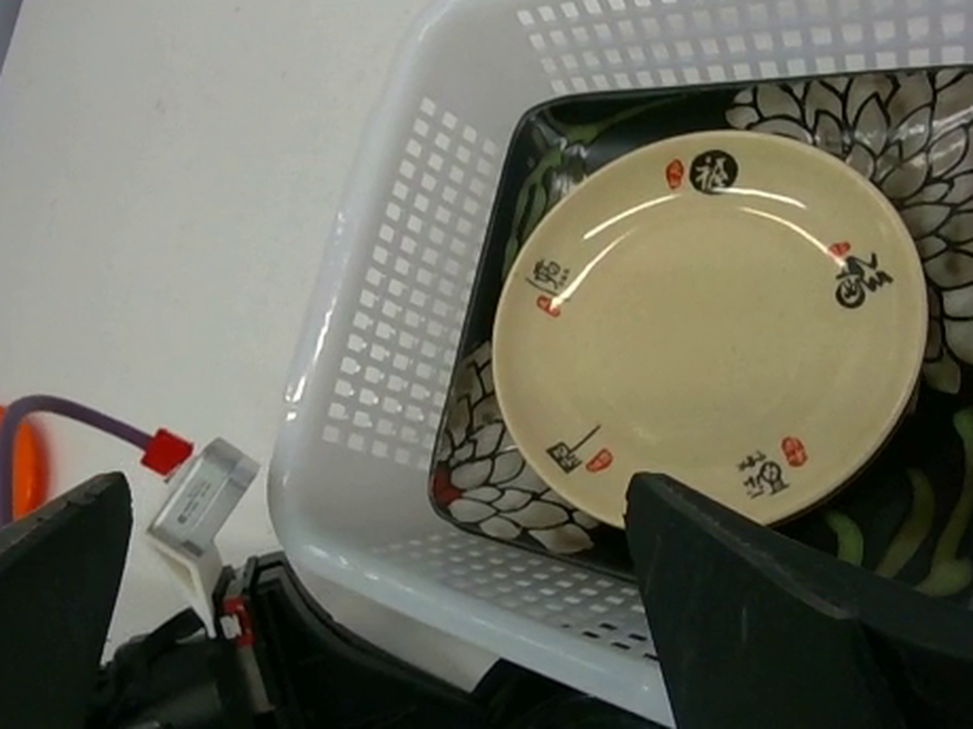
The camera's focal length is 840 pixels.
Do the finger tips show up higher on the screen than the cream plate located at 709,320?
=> No.
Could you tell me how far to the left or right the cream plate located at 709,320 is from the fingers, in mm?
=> 122 mm right, roughly.
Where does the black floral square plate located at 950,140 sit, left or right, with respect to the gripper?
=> Right, judging by the image.
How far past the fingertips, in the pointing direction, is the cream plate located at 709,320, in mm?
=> Approximately 132 mm.
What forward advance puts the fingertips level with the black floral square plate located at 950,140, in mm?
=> 155 mm along the approach axis.
